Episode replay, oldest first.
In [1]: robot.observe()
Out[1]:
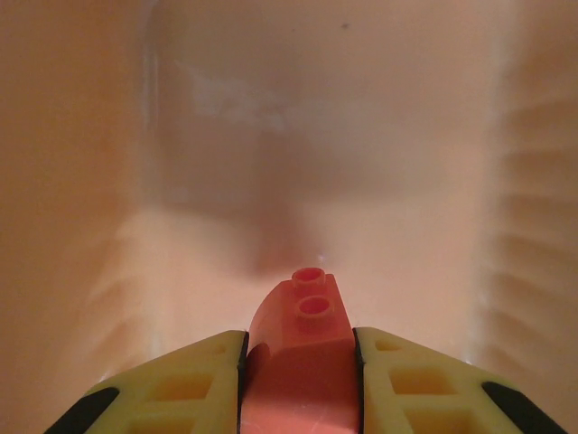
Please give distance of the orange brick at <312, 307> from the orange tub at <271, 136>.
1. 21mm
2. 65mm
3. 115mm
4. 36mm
2
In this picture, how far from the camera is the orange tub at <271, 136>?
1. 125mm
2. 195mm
1
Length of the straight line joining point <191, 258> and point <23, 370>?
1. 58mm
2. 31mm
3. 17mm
1
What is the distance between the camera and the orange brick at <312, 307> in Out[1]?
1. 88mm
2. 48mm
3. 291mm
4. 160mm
1
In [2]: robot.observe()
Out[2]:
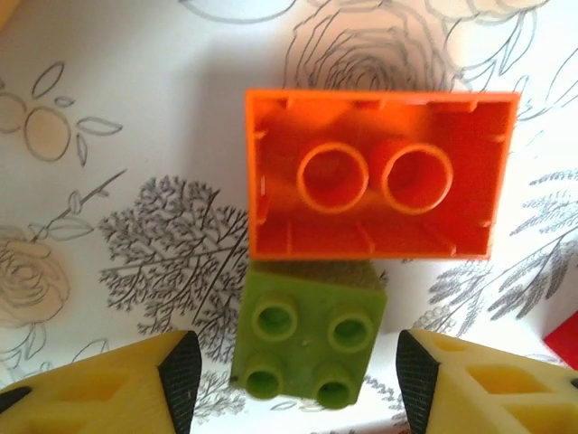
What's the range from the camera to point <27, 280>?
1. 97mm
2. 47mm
1
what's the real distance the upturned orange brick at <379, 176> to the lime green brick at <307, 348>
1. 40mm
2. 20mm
1
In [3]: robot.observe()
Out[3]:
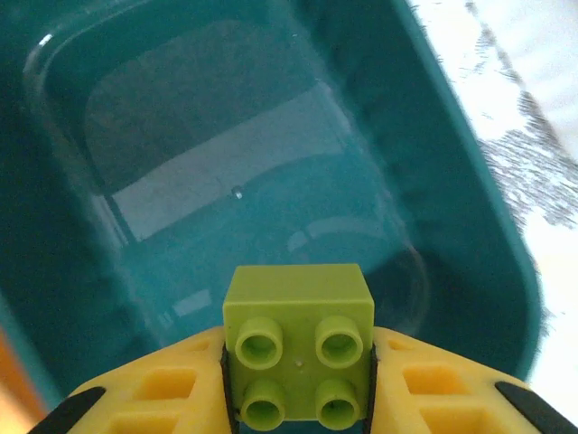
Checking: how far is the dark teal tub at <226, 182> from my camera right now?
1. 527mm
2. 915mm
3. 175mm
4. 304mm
3
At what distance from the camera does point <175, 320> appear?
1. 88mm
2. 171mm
2
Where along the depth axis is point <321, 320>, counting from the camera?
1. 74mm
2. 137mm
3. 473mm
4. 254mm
1
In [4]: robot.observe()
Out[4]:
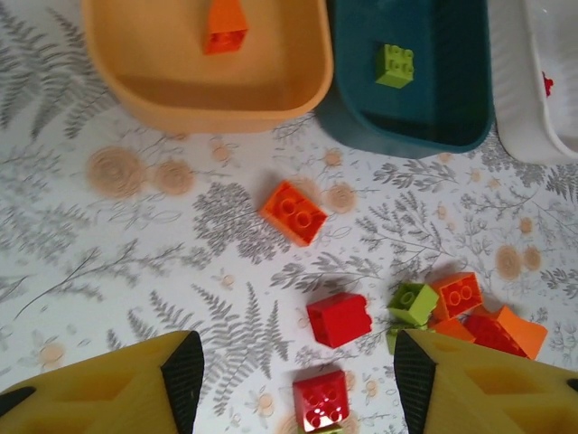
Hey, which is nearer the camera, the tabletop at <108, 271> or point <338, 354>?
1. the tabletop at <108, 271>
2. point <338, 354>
1
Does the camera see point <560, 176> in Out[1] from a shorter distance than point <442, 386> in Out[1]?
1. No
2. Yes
1
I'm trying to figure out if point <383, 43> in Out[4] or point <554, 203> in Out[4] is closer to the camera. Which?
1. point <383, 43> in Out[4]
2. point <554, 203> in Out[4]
1
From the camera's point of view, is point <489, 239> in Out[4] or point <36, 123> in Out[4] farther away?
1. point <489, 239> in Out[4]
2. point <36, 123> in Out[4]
1
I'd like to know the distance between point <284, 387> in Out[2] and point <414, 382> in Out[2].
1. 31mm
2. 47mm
1
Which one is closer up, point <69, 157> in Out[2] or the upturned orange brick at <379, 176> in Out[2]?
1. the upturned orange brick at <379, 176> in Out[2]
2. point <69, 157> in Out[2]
1
